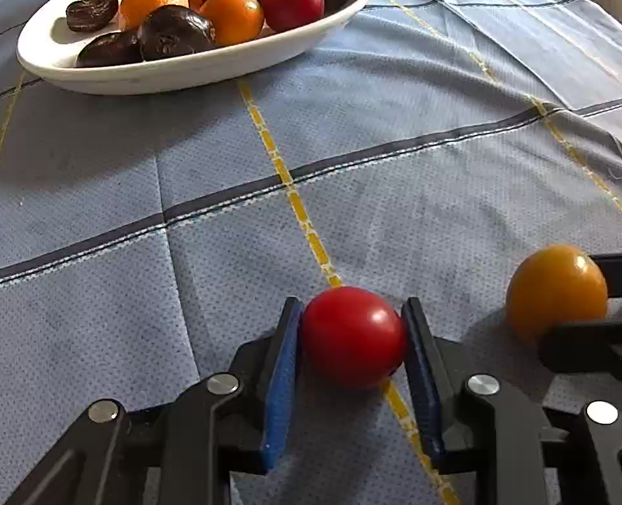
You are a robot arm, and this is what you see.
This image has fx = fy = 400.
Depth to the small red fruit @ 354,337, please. 10.2 centimeters.
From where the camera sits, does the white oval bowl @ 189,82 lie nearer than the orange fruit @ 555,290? Nope.
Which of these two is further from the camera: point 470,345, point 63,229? Point 63,229.
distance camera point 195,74 16.6 centimeters.
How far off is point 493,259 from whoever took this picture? 14.5 centimeters.
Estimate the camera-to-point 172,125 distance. 18.3 centimeters.
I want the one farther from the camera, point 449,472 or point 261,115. Point 261,115.
